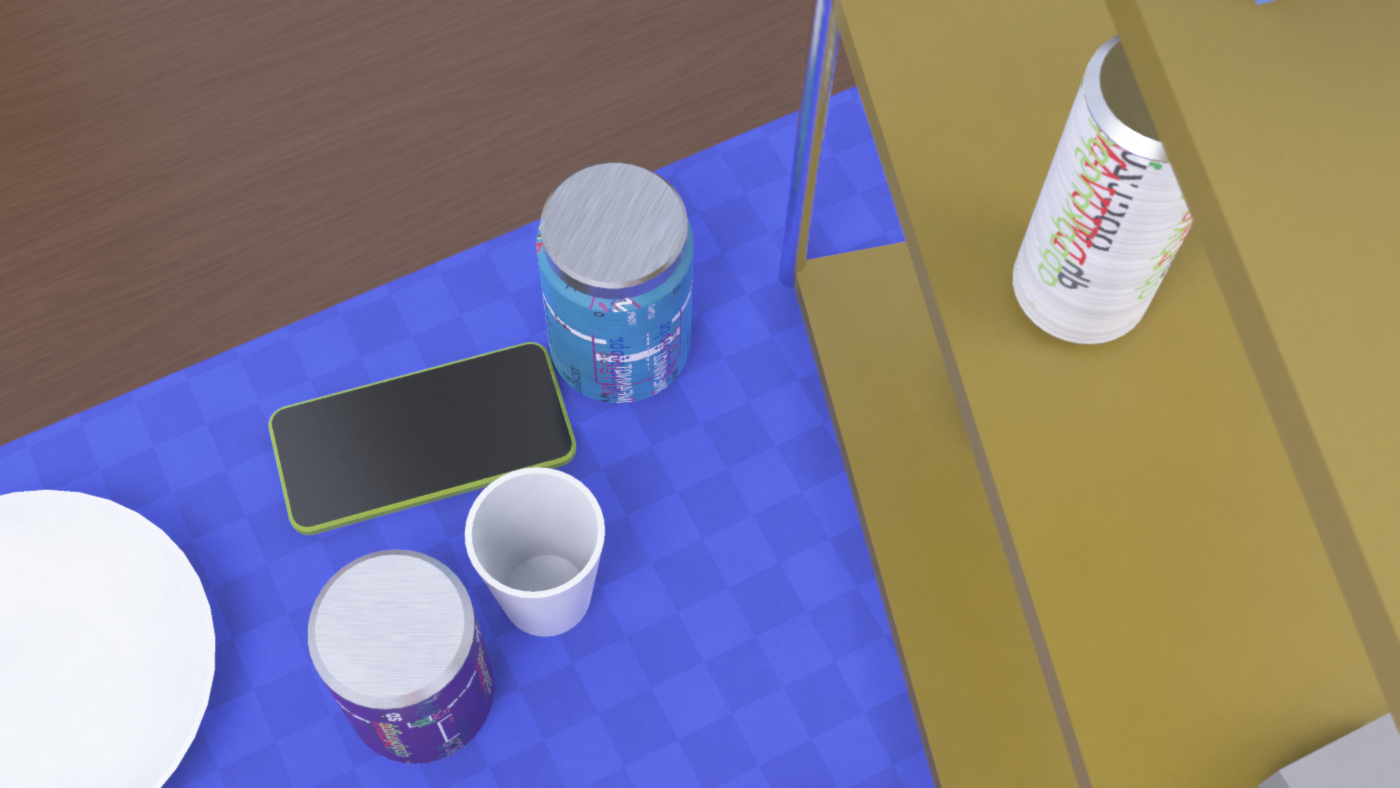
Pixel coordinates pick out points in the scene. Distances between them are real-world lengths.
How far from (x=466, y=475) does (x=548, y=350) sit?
0.088 m

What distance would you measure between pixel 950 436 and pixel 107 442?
449mm

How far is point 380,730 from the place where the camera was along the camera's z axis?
31.11 inches

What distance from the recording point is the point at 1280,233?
0.397 metres

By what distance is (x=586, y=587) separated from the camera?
32.48 inches

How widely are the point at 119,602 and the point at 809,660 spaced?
0.351 metres

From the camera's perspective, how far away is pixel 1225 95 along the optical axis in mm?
414

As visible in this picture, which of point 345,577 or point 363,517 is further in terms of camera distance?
point 363,517

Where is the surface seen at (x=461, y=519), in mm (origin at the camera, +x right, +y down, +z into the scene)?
(-125, 66, 905)

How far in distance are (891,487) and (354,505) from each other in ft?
0.920

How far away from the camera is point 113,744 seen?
84.6 centimetres

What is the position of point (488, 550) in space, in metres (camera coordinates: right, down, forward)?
(-0.103, 0.076, 0.842)

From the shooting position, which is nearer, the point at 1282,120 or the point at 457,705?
the point at 1282,120

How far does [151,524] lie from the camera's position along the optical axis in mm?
855

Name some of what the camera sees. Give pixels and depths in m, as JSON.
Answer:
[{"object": "cup", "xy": [537, 547], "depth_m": 0.885}, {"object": "jar", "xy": [616, 281], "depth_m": 0.820}]

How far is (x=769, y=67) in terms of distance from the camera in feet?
6.272

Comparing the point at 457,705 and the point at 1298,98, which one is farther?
the point at 457,705

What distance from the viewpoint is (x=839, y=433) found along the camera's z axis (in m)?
0.919
